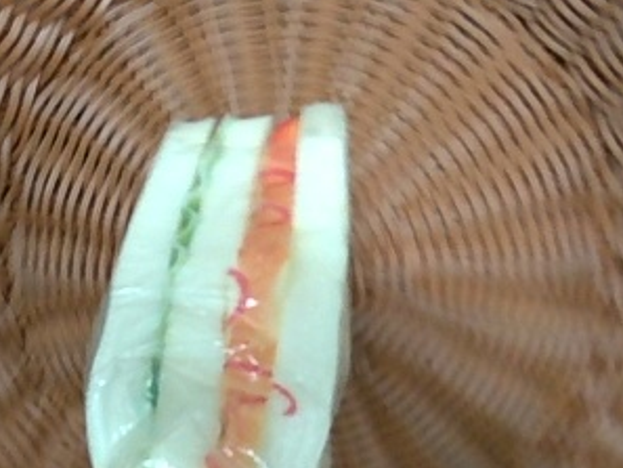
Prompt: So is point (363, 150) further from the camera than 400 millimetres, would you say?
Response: no

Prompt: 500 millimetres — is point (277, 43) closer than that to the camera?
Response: yes

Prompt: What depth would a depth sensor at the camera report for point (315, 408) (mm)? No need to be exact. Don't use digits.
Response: one hundred forty-five millimetres

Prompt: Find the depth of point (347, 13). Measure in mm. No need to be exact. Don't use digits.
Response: two hundred seventy-nine millimetres

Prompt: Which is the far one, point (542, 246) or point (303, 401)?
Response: point (542, 246)

